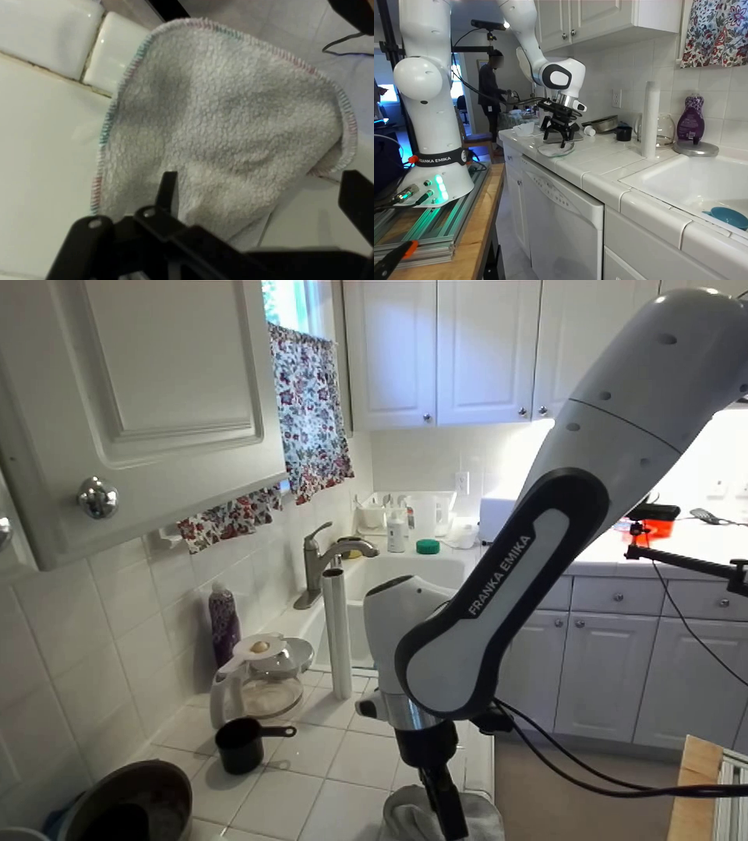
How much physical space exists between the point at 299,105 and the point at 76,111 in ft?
0.409

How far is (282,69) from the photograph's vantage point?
6.62 inches

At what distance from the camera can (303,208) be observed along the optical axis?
0.208 metres

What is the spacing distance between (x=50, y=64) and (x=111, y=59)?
0.030m

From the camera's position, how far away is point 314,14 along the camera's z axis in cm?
110.2

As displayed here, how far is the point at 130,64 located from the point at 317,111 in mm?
111

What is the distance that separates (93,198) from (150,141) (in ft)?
0.141

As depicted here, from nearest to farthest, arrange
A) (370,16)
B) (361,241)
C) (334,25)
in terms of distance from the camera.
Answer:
1. (361,241)
2. (370,16)
3. (334,25)

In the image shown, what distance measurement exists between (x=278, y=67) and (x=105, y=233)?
0.125 metres

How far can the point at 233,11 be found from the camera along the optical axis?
1036mm

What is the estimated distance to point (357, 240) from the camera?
22.6 centimetres

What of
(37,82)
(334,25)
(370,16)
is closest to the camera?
(37,82)

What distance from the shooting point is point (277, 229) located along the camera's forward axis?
20.5 centimetres

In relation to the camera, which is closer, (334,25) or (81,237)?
(81,237)

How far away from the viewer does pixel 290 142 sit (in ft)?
0.563

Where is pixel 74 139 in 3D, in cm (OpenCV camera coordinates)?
(-5.9, 0.0, 16.5)

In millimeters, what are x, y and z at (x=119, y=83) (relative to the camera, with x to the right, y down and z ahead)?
(-33, -28, 153)

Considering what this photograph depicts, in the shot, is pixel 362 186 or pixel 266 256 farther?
pixel 362 186

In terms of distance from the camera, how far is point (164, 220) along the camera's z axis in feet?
0.360

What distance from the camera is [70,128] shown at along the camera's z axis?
0.163 m

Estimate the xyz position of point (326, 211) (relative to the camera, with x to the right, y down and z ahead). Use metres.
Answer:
(0.102, 0.052, 0.214)

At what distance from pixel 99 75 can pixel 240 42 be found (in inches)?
3.04

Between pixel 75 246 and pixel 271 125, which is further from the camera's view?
pixel 271 125
